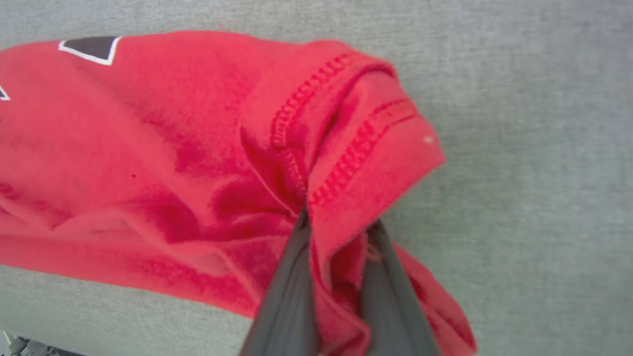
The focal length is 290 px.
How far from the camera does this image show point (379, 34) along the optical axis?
4.60 inches

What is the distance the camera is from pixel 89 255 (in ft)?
0.533

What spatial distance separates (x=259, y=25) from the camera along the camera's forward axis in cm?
12.9

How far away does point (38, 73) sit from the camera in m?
0.152

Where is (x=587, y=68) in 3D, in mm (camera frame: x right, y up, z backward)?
(101, 41, -98)

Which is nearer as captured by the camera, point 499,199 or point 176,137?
point 499,199

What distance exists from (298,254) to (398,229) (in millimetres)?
62

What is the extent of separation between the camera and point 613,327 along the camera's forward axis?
10.3 centimetres

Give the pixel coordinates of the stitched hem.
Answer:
[359, 136]

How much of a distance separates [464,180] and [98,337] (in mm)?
224

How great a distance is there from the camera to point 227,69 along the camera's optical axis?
0.121m

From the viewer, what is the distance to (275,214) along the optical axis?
0.416 feet

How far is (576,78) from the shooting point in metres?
0.100

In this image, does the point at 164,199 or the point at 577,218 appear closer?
the point at 577,218

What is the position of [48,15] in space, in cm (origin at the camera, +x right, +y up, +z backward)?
(-15.1, 9.1, -16.1)

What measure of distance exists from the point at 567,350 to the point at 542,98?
0.101 metres
